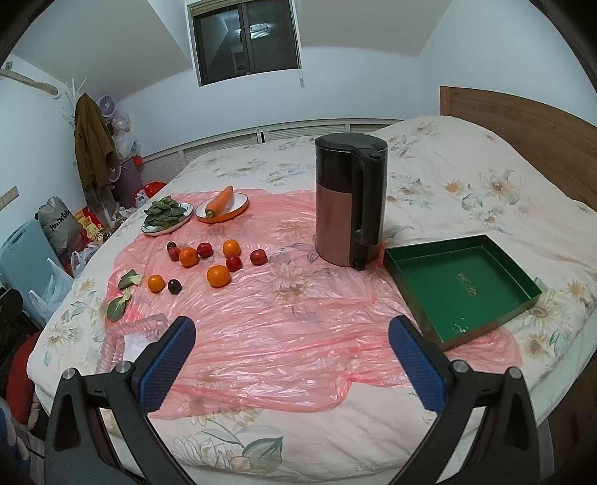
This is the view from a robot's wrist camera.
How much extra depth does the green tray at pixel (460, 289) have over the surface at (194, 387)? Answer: 3.5 inches.
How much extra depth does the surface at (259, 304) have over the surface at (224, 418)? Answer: 6.2 inches.
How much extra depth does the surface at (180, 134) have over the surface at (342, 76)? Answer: 10.0 inches.
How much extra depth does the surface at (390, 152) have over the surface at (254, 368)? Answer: 27.6 inches.
